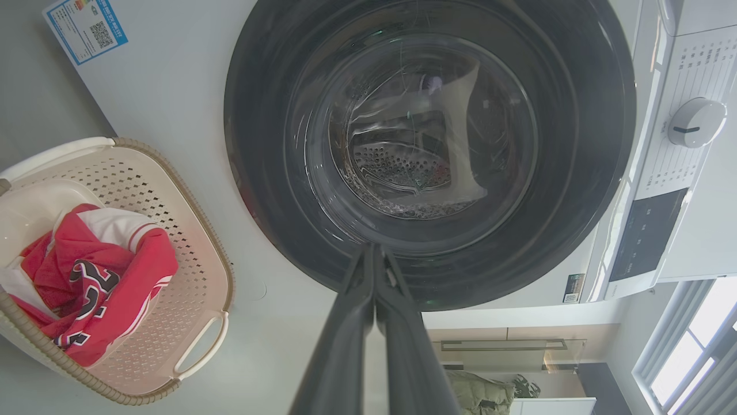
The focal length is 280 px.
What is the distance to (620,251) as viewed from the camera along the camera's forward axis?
1.089ft

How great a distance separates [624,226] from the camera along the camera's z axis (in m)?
0.316

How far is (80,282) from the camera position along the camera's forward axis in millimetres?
269

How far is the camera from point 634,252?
0.333 meters

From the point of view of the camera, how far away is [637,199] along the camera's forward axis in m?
0.300

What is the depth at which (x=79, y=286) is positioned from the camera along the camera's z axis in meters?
0.269

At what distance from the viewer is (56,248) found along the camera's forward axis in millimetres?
272

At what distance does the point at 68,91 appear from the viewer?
30.5 centimetres
